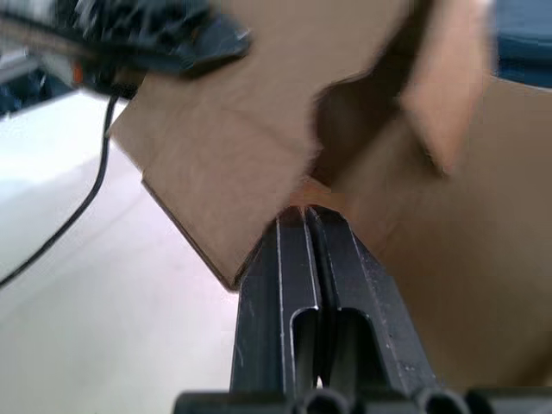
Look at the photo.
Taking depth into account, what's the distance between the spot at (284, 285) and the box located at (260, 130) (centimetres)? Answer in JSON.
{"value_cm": 5.6}
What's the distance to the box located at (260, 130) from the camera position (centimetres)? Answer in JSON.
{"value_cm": 10.4}
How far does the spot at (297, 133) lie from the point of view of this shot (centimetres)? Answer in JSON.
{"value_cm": 9.6}
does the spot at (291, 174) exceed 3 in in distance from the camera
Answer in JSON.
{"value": true}
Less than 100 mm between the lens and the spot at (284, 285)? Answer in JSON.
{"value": true}
